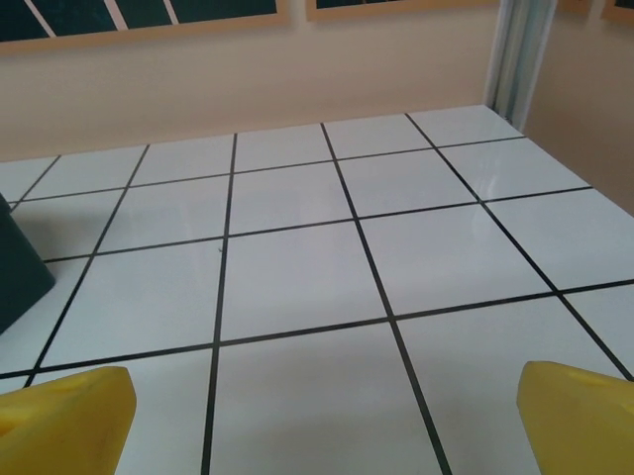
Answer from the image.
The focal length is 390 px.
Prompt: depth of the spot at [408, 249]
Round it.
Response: Maybe 0.27 meters.

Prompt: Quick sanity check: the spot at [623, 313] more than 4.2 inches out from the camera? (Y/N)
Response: Y

